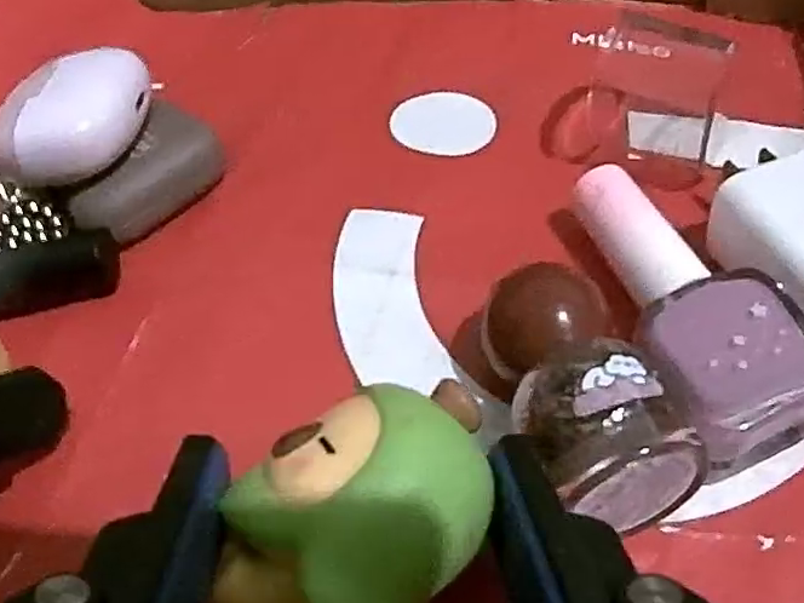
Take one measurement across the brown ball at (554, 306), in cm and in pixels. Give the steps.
Actual span ~ 2.5 cm
Edges: (482, 339), (597, 288)
Span in the image = sqrt((597 - 482)**2 + (339 - 288)**2) = 126 px
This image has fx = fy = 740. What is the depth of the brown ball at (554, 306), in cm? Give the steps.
Depth = focal length * actual span / span in the image = 740 * 2.5 / 126 = 14.7 cm
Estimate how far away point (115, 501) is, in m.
0.148
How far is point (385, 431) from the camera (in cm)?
10.5
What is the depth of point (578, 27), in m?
0.243
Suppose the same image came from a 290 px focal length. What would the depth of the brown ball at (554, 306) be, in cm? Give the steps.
Depth = focal length * actual span / span in the image = 290 * 2.5 / 126 = 5.8 cm
